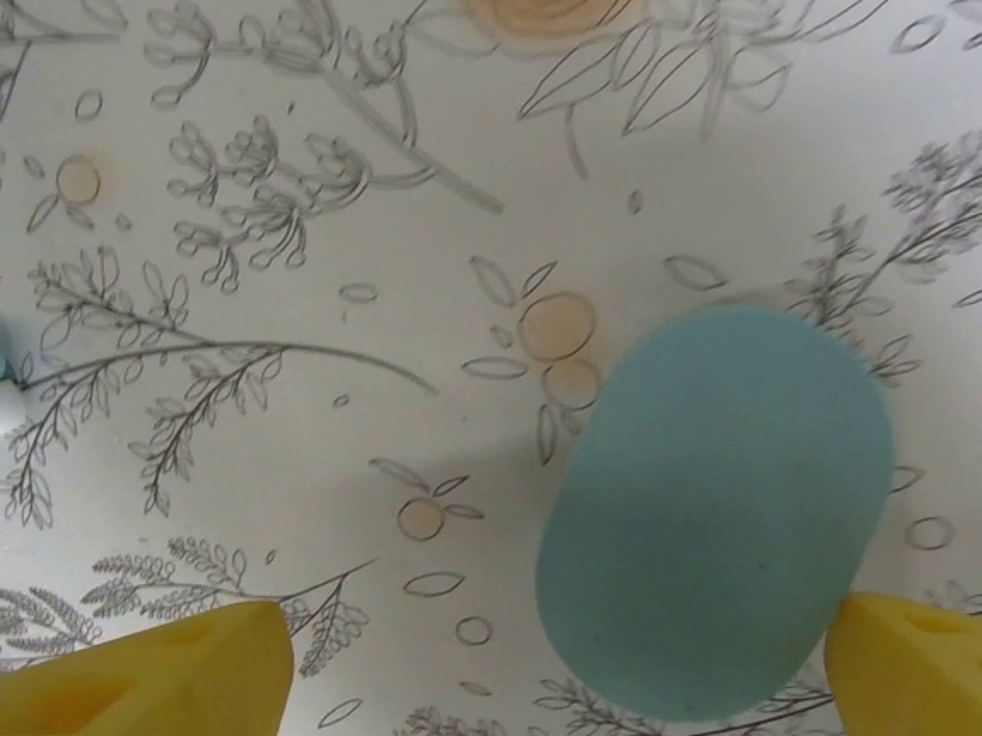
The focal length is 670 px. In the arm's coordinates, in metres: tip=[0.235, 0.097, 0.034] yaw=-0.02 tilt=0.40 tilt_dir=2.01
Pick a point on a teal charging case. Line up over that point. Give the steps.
Teal charging case: pixel (718, 508)
Going straight down, the gripper lands at: (577, 586)
Gap right in the image ~ 0.023 m
Gap up in the image ~ 0.014 m
Image right, in the arm's axes = (cos(yaw), sin(yaw)) = (cos(-0.02), sin(-0.02)) = (1.000, -0.020)
Image up, in the arm's axes = (-sin(yaw), cos(yaw)) = (0.020, 1.000)
Move = gap right * image right + gap up * image up = 0.023 * (1.000, -0.020) + 0.014 * (0.020, 1.000) = (0.023, 0.014) m
Goal = tip + move = (0.235, 0.097) + (0.023, 0.014) = (0.258, 0.111) m
Length of the move = sqrt(0.023**2 + 0.014**2) = 0.027 m
Lined up to begin with (within 0.02 m)? 0.027 >= 0.02, so no
